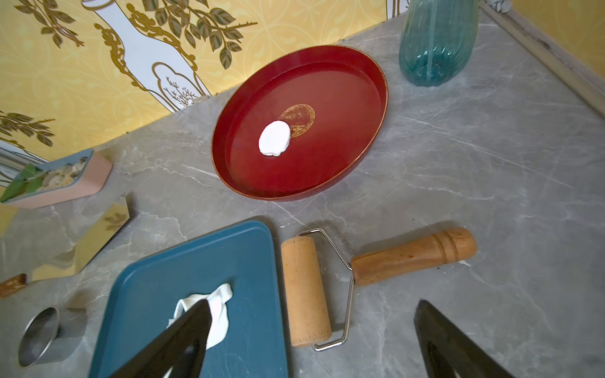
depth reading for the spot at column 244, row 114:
16.8 inches
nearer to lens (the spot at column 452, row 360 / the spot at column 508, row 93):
the spot at column 452, row 360
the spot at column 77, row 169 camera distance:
18.3 inches
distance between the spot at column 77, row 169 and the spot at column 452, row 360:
27.1 inches
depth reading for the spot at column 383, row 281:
8.9 inches
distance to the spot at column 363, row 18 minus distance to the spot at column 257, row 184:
4.3 inches
